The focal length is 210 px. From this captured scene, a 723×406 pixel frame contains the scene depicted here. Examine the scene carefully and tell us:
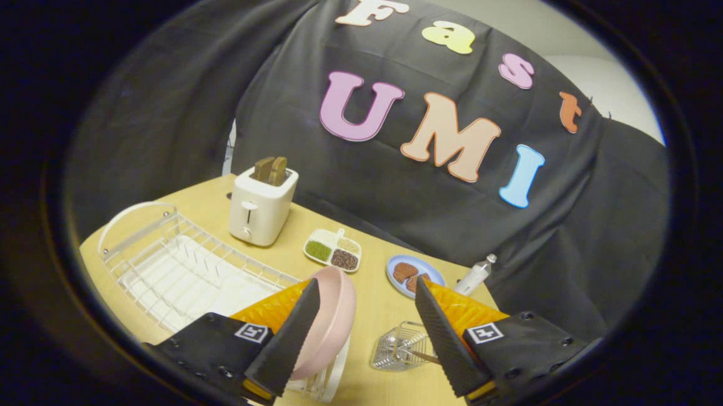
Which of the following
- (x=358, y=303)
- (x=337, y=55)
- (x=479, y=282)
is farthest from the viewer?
(x=337, y=55)

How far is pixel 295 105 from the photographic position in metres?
0.702

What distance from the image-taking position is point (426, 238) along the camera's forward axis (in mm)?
799

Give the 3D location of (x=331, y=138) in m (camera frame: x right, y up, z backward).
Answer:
(-0.117, 0.280, -0.742)

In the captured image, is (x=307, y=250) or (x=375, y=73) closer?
(x=307, y=250)

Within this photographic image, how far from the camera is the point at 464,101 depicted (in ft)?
2.042

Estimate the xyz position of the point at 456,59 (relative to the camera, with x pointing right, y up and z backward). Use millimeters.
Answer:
(372, 669, -559)

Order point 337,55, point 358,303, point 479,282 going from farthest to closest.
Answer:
1. point 337,55
2. point 479,282
3. point 358,303

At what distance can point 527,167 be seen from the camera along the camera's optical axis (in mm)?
634

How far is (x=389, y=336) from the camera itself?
0.304 meters

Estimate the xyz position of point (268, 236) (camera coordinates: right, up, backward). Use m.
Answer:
(-0.233, -0.095, -0.468)

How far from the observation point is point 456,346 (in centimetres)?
5.8

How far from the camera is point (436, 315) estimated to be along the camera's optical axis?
90mm

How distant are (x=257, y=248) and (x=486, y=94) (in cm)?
99.0

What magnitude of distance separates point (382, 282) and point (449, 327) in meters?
0.468

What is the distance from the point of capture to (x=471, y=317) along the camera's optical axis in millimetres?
79

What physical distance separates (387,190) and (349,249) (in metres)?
0.317

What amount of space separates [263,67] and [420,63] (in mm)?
669

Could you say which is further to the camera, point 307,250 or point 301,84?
point 301,84

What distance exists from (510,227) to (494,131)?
1.525ft

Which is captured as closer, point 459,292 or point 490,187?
point 459,292

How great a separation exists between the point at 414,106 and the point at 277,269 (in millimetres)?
736

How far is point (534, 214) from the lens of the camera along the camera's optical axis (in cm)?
64.7
